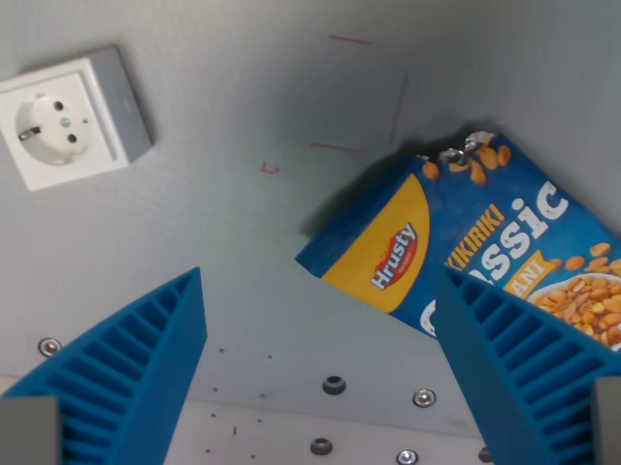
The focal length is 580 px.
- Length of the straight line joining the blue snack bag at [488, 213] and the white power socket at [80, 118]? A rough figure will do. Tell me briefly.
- Straight line: 9 inches.
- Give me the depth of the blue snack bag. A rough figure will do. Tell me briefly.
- Roughly 14 inches.
